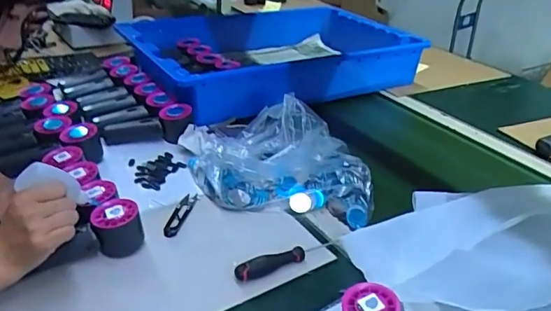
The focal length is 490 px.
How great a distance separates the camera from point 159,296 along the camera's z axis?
22.13 inches

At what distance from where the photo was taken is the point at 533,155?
0.927m

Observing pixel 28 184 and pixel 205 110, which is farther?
pixel 205 110

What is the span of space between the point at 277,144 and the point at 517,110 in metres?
0.713

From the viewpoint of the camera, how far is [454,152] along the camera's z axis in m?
0.952

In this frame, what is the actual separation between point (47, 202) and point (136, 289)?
14.3cm

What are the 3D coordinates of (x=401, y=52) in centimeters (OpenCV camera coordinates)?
(29.2, -23.7, 113.3)

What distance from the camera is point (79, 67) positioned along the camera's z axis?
1.203m

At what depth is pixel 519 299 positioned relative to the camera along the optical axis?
56.8 cm

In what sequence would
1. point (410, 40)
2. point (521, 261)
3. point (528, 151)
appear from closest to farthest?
point (521, 261), point (528, 151), point (410, 40)

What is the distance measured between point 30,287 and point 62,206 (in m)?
0.118

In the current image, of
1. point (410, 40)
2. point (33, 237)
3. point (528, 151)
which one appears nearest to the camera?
point (33, 237)

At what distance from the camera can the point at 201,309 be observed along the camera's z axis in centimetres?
54.6

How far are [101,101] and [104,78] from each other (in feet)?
0.194

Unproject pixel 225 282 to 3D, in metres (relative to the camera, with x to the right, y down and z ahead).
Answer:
(-0.059, 0.150, 0.580)

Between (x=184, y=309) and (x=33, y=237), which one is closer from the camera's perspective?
(x=33, y=237)

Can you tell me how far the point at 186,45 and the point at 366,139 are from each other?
0.503 meters

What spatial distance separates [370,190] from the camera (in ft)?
2.446

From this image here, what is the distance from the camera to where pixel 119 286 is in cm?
57.5

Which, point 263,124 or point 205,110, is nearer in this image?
point 263,124

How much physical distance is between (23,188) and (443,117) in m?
0.840

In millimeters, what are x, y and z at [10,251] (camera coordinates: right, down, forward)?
(-276, 100, 509)

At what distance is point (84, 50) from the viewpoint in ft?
4.300
